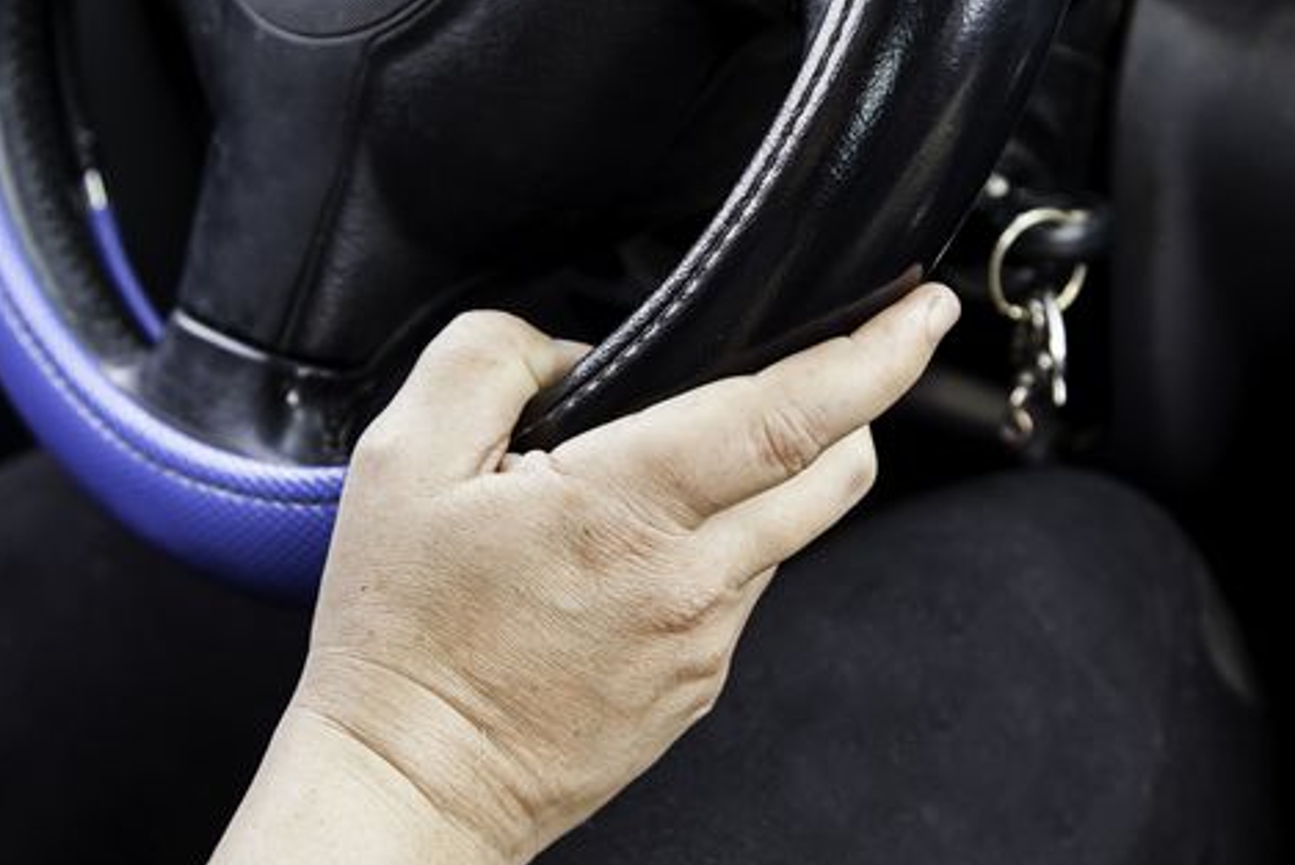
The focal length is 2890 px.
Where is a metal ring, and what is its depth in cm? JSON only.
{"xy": [1017, 239], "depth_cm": 73.8}
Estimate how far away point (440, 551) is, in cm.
54.6
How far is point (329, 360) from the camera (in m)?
0.67
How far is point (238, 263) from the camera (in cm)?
66.7
